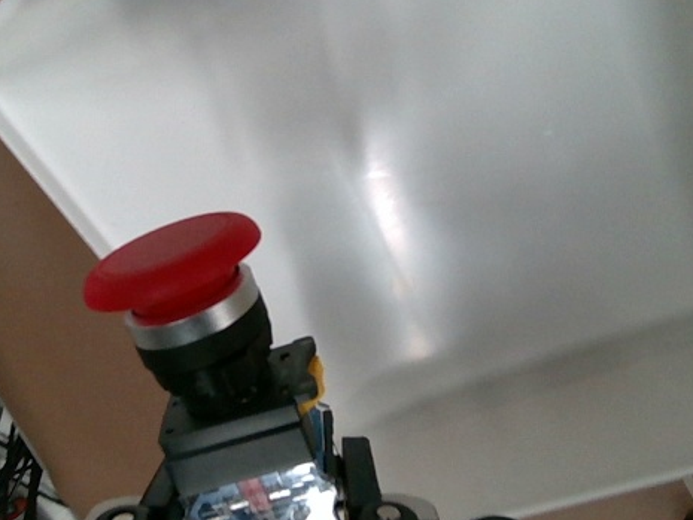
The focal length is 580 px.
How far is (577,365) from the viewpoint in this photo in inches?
11.10

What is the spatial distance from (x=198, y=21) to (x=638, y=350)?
0.24 metres

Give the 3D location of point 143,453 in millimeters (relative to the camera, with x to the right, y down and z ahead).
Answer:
(-183, 175, 507)

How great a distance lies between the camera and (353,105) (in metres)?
0.22

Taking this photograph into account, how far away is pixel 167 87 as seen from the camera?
21.2cm

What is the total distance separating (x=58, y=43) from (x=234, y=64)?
66 millimetres

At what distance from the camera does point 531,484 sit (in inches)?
10.69

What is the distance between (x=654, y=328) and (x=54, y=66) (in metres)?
0.28

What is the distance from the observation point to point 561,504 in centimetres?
26.3

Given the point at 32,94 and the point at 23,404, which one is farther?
the point at 23,404

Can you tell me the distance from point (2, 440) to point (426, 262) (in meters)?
0.47

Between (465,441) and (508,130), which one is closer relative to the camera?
(508,130)

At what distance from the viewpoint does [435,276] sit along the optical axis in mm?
258

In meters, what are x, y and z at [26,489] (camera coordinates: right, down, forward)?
(-0.309, 0.222, 0.533)

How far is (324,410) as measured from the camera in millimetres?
140

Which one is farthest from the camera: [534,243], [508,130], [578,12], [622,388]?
[622,388]

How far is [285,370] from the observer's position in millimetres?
131

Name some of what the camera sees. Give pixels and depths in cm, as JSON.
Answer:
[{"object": "button", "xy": [173, 270], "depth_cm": 11.0}]
